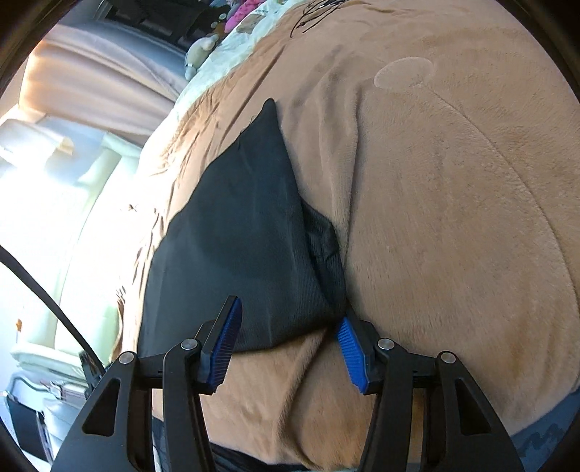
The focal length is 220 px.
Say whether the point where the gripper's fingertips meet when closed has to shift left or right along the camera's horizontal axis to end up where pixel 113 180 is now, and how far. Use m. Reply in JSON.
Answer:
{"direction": "left", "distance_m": 1.338}

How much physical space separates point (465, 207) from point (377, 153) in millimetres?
77

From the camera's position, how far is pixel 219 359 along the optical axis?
2.92 inches

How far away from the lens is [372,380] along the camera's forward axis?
0.201 feet

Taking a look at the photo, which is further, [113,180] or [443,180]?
[113,180]

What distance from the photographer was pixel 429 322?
3.29 inches

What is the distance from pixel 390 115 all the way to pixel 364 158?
50mm

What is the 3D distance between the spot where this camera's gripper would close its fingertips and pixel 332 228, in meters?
0.055

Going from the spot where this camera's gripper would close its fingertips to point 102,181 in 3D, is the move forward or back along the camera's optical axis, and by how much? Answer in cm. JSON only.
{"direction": "forward", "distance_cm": 110.6}

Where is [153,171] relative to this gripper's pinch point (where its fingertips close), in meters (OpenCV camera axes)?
(-0.699, -0.408, 0.873)

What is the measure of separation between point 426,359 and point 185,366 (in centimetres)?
8.6

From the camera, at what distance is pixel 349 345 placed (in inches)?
3.38

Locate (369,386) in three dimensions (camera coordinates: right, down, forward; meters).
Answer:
(0.027, 0.047, 0.061)

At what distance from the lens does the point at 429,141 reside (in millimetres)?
117

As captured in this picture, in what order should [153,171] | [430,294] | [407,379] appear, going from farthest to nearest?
1. [153,171]
2. [430,294]
3. [407,379]

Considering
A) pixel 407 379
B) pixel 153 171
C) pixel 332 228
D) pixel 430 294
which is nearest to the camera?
pixel 407 379

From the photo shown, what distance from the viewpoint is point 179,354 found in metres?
0.068

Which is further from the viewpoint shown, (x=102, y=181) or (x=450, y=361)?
(x=102, y=181)

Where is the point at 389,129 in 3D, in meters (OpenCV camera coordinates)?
(0.078, -0.087, 0.145)

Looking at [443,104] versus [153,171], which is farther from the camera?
[153,171]

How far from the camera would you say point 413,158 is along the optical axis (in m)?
0.122

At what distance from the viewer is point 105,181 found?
126.0cm

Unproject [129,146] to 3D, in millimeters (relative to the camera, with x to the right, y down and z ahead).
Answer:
(-1325, -808, 1437)

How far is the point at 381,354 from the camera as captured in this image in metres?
0.069

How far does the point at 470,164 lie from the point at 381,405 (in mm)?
127

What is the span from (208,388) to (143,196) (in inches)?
46.83

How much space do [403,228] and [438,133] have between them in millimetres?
76
